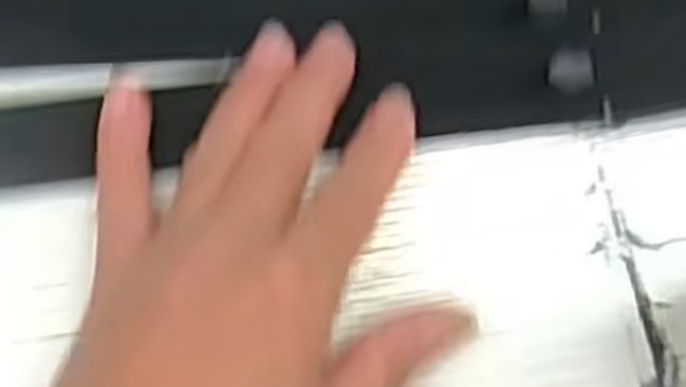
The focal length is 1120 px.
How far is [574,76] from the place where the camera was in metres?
0.344

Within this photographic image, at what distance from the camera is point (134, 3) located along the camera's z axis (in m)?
0.343

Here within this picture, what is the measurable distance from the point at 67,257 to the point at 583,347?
0.489 ft

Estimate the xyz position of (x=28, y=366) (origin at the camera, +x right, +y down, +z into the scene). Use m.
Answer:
(-0.088, 0.049, 0.310)

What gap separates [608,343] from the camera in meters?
0.340

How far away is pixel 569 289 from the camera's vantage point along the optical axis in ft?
1.124

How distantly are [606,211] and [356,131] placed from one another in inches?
3.07

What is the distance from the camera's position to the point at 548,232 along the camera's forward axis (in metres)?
0.349

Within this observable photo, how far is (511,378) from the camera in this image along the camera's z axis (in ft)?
1.093

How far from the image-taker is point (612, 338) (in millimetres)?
341

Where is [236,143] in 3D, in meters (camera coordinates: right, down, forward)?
(-0.030, -0.014, 0.318)

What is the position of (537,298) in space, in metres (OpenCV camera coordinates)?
(0.055, 0.030, 0.341)

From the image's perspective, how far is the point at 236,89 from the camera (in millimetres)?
331

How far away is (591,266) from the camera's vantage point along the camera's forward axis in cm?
34.6
